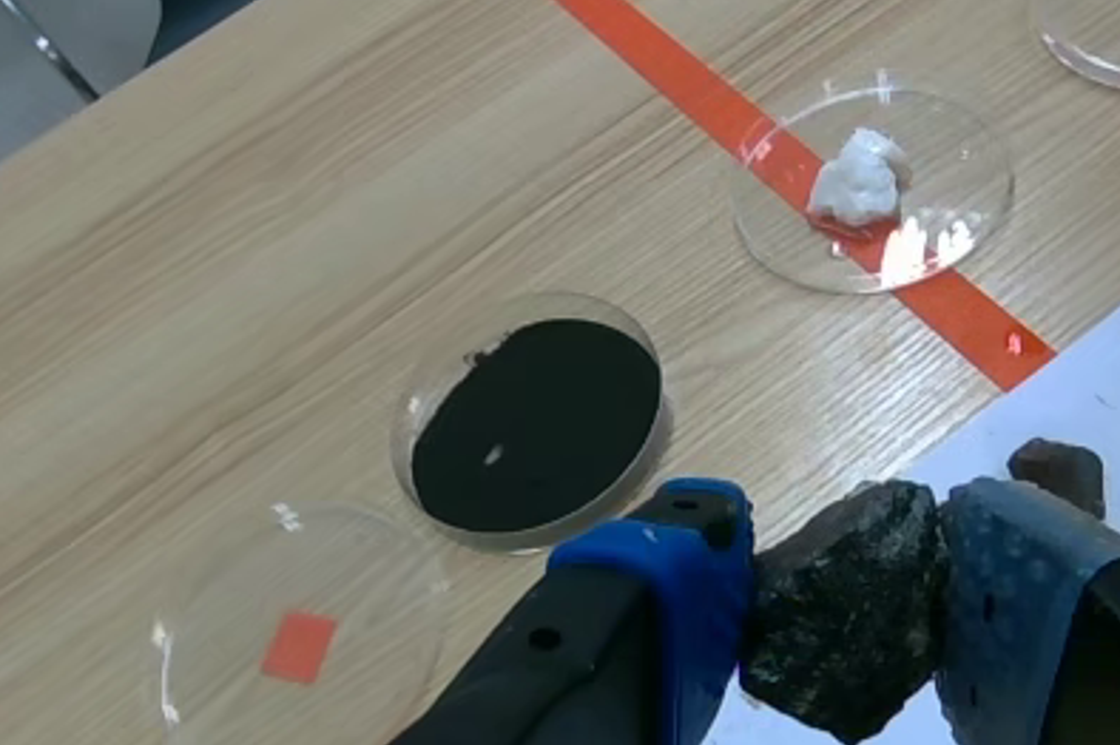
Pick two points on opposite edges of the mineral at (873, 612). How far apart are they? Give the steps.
True size ≈ 2.2 cm
Endpoints: (755, 597), (941, 621)
Size in pixels = √((941 − 755)² + (621 − 597)²) = 188 px
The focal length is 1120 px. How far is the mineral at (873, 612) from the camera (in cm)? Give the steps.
Depth = focal length × true size / size in pixels = 1120 × 2.2 / 188 = 13.1 cm
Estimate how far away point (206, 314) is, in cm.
40.1
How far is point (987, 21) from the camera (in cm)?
39.0
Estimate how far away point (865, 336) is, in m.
0.336
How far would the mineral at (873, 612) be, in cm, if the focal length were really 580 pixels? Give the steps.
Depth = focal length × true size / size in pixels = 580 × 2.2 / 188 = 6.8 cm
